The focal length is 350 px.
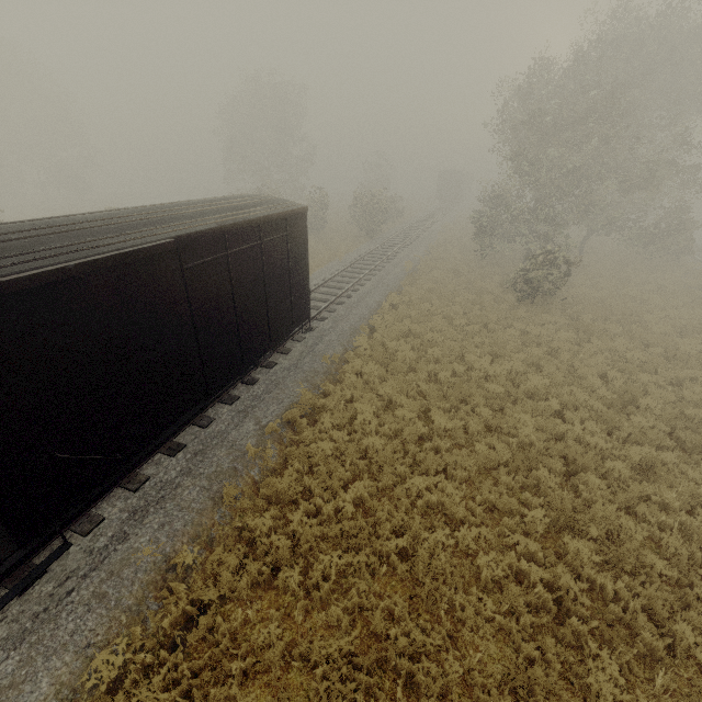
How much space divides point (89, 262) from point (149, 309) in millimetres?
1361

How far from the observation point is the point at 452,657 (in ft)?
16.9

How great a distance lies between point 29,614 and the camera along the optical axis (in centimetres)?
529

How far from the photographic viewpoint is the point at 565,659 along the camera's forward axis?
214 inches

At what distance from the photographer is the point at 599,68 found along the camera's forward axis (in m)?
19.9

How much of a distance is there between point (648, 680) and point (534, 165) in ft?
71.0

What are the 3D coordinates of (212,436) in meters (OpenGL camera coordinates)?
(-3.45, -2.11, -8.73)

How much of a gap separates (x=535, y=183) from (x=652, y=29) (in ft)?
31.2

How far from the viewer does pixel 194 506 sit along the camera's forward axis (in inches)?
280

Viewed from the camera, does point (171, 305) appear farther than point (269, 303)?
No

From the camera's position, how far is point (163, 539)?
21.3 feet

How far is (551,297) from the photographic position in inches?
751

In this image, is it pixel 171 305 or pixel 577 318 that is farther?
pixel 577 318

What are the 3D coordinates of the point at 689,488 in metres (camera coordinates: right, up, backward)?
(7.47, -3.04, -7.75)

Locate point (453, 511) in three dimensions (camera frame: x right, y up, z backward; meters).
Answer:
(2.19, -3.42, -7.48)

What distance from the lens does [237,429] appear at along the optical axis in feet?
29.9

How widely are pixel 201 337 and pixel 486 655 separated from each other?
293 inches

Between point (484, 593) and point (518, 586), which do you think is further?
point (484, 593)

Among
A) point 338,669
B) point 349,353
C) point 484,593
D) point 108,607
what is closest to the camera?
point 338,669

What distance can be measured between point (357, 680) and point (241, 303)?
24.3ft

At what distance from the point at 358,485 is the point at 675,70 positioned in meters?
30.6

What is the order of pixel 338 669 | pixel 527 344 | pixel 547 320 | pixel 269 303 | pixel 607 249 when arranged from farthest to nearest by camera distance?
pixel 607 249
pixel 547 320
pixel 527 344
pixel 269 303
pixel 338 669
